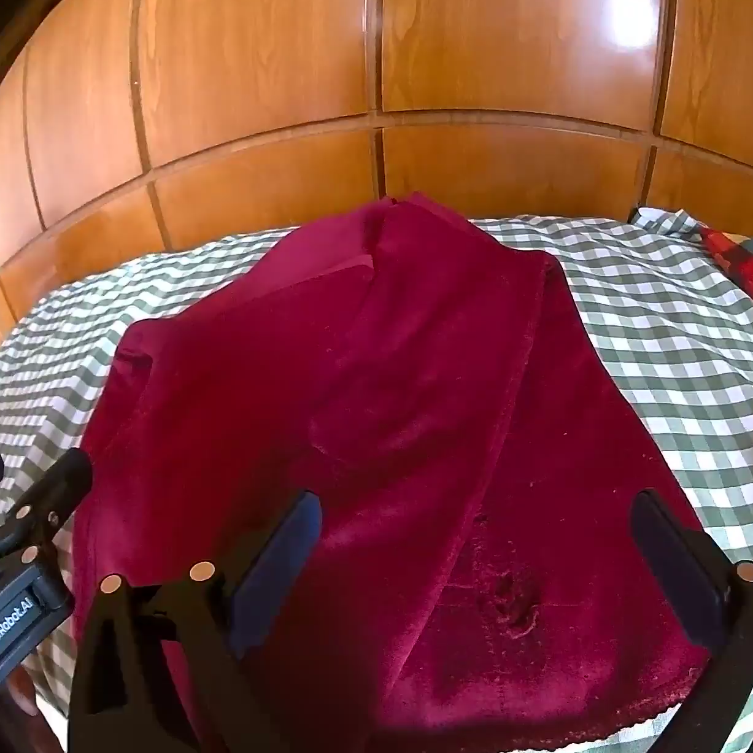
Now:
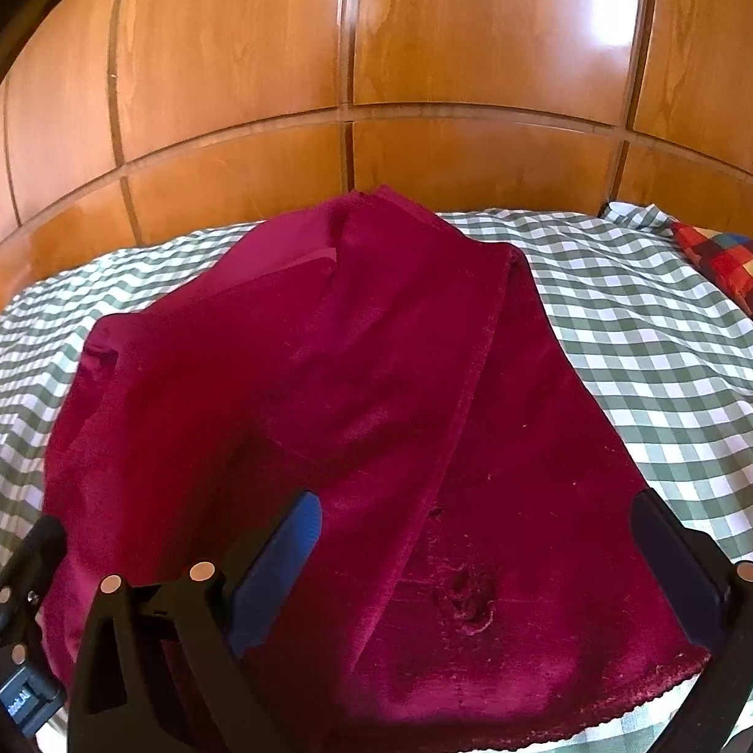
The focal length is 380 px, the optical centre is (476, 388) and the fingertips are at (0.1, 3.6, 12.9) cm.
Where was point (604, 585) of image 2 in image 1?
[641, 590]
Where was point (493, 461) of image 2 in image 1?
[534, 469]
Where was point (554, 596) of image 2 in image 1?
[594, 601]
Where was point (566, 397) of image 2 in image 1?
[603, 406]
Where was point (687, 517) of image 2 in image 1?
[718, 523]
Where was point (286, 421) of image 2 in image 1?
[329, 429]
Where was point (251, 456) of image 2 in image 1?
[294, 464]
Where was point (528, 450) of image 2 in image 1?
[568, 458]
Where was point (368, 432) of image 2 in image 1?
[412, 440]
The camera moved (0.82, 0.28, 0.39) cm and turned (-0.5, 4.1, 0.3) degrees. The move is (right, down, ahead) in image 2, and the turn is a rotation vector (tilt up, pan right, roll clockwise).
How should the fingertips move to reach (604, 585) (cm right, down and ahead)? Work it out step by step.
Same point in image 1: (641, 590)
Lens distortion: too large to triangulate
Depth ~ 13.9 cm
Right of the camera ~ 5.4 cm
Down from the camera ~ 8.4 cm
Offset = (right, down, depth) - fingertips = (5.4, 8.4, 13.9) - (0.1, 3.6, 12.9) = (5.3, 4.8, 1.0) cm
If I closed now, would that point be between the fingertips? no
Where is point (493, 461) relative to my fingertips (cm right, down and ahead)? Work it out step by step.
Same point in image 1: (534, 469)
Lens distortion: too large to triangulate
Depth ~ 18.4 cm
Right of the camera = (x - centre x) * depth / focal length = (493 - 476) * 18.4 / 380 = 0.8 cm
Down from the camera = (y - centre y) * depth / focal length = (461 - 388) * 18.4 / 380 = 3.5 cm
Offset = (right, down, depth) - fingertips = (0.8, 3.5, 18.4) - (0.1, 3.6, 12.9) = (0.7, -0.1, 5.5) cm
If I closed now, would that point be between the fingertips? no
